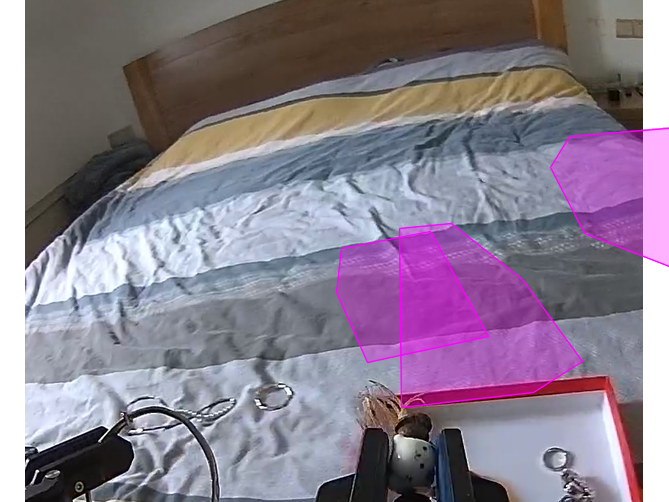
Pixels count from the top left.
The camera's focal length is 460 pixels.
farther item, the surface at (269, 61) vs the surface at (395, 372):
The surface at (269, 61).
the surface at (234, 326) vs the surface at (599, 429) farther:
The surface at (234, 326).
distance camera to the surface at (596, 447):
300 millimeters.
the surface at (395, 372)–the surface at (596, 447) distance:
209 millimeters.
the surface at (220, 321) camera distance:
637 millimeters.
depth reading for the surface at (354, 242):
727 millimeters.
